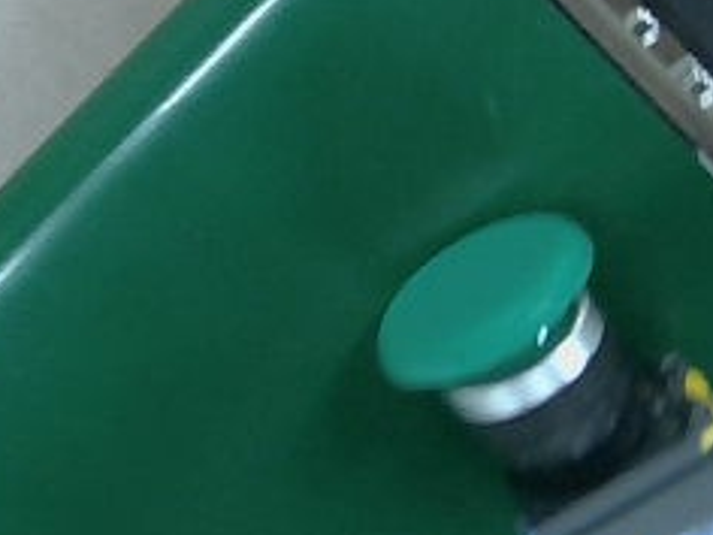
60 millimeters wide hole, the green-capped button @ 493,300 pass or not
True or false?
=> True
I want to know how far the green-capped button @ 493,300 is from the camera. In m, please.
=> I'd say 0.235 meters.
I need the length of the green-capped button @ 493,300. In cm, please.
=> It comes to about 4.1 centimeters.
